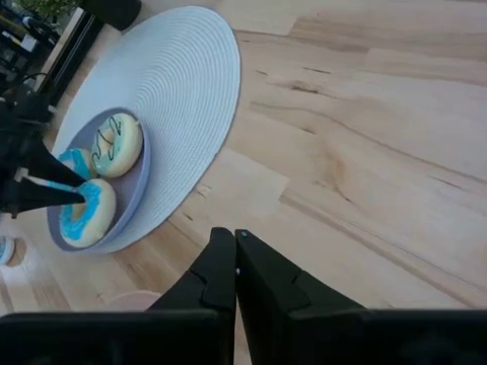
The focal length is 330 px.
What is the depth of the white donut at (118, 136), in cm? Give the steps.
Real size ≈ 7.8 cm
Edges: (117, 114), (117, 175)
Size in pixels = 175 − 114 = 61 px
Distance = focal length × real size ÷ size in pixels = 330 × 7.8 ÷ 61 = 42.2 cm
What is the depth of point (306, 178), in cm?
27.3
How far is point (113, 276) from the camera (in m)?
0.376
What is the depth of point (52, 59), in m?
0.684
